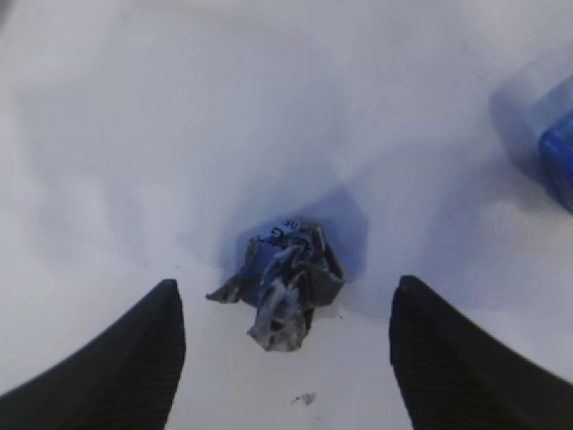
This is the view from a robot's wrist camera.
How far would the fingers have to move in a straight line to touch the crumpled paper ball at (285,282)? 8 millimetres.
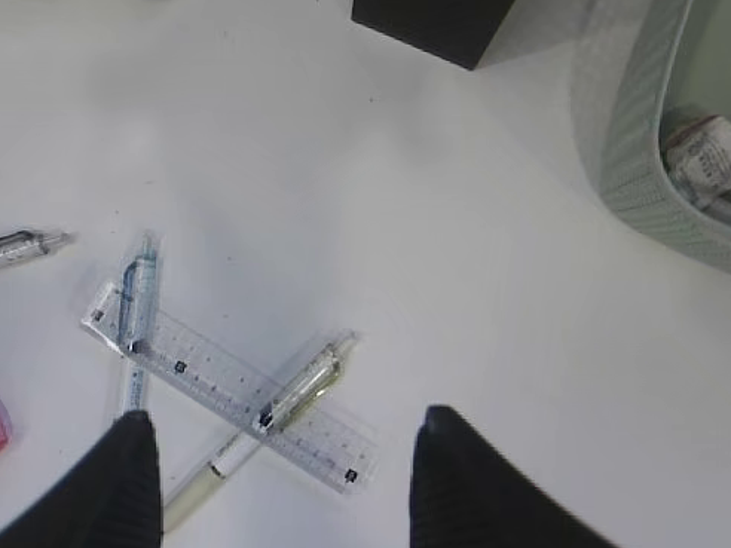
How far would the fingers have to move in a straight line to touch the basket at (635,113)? 264 millimetres.
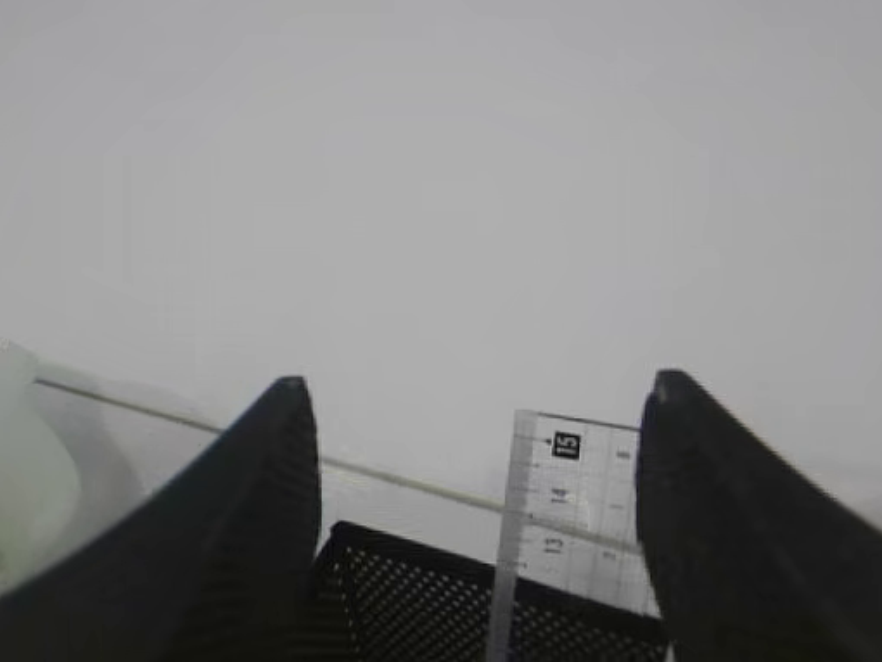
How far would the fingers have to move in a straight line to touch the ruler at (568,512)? 51 millimetres.
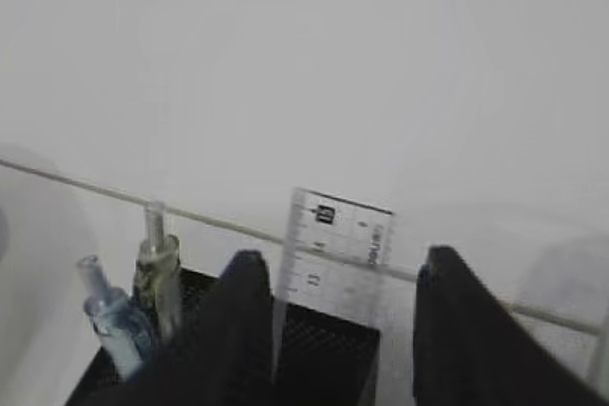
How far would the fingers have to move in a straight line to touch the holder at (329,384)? 90 millimetres.
